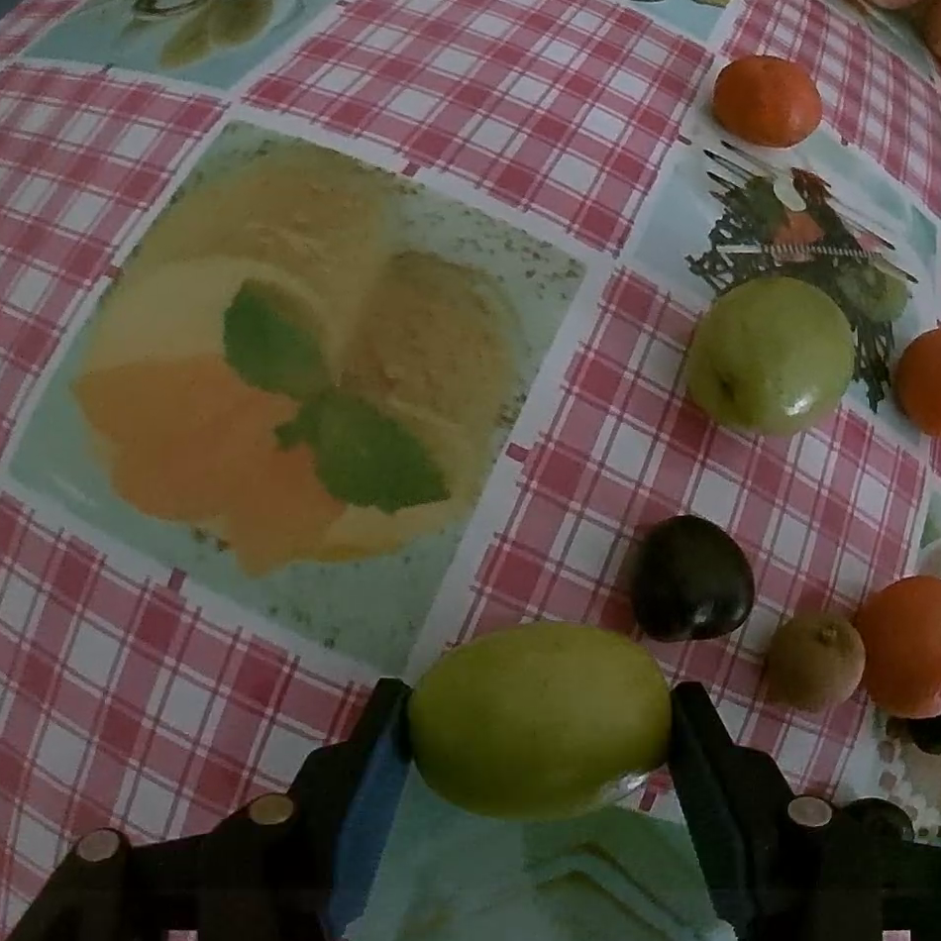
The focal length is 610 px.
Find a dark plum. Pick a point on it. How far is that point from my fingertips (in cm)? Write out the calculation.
Where the fingertips would meet: pixel (531, 691), depth ~ 13.1 cm
Dark plum: pixel (693, 579), depth ~ 12.5 cm
Ahead = object depth - fingertip depth = 12.5 - 13.1 = -0.6 cm
Right of the fingertips ~ 3.4 cm
Down from the fingertips ~ -2.5 cm
Total distance = sqrt(ahead**2 + right**2 + down**2) = sqrt((-0.6)**2 + 3.4**2 + (-2.5)**2) = 4.3 cm
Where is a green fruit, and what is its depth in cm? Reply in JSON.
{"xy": [540, 719], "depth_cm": 9.7}
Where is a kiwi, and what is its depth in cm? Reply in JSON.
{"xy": [814, 658], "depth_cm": 13.1}
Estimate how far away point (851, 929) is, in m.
0.051
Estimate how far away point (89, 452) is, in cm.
11.4
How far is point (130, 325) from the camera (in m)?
0.119
